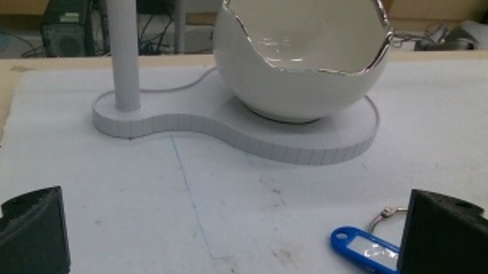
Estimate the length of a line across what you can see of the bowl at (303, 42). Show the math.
Real size ~ 12.1 cm
Edge pixels: (215, 56), (386, 56)
Size in the image = 386 - 215 = 171 px
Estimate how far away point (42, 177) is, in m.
0.237
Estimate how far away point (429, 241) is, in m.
0.083
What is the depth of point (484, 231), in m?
0.069
